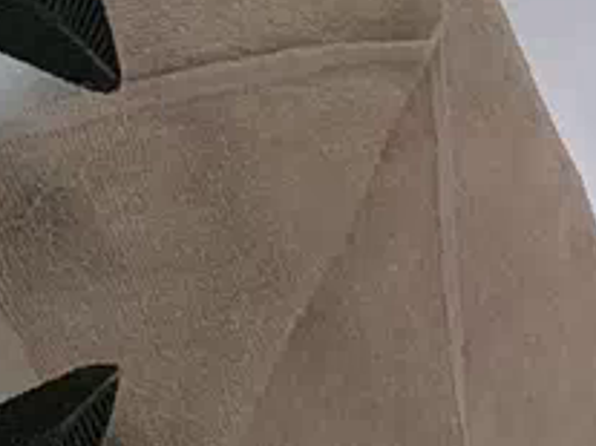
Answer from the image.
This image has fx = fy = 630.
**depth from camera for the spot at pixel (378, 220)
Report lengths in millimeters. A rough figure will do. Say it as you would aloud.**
Two hundred seventy-nine millimetres.

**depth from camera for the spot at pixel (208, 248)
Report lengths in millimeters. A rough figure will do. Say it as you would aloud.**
Two hundred fifty-three millimetres.

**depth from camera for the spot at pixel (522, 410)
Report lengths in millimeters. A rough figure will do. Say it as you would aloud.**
Three hundred twenty-four millimetres.

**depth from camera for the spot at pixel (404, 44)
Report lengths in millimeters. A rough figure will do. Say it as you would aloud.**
Two hundred eighty-three millimetres.

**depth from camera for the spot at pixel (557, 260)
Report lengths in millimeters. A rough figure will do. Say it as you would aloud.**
Three hundred thirty-three millimetres.

